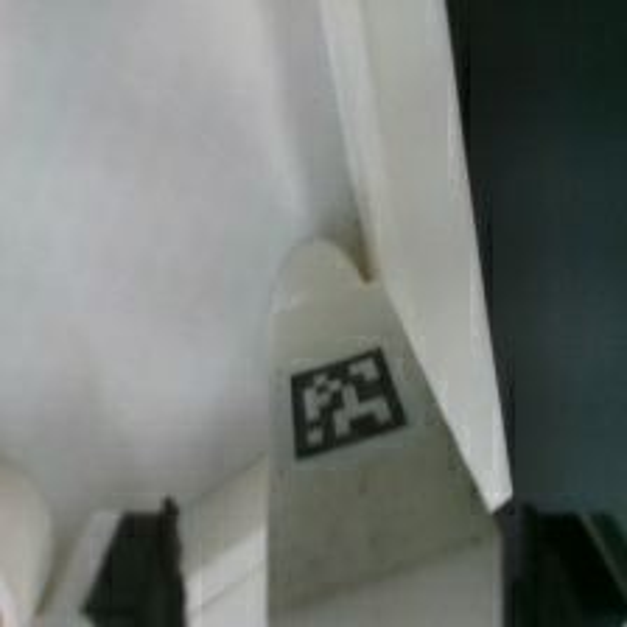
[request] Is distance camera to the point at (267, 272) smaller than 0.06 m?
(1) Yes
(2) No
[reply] (2) No
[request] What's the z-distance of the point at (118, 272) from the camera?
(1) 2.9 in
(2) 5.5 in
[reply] (2) 5.5 in
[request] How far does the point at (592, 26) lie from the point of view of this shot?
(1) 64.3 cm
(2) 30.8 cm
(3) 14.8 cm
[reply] (3) 14.8 cm
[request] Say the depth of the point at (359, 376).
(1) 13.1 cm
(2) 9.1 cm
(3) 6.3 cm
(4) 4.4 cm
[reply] (2) 9.1 cm
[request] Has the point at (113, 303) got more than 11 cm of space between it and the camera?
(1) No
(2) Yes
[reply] (2) Yes
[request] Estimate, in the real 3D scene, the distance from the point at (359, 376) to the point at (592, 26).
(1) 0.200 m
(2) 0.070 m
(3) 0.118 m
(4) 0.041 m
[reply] (3) 0.118 m
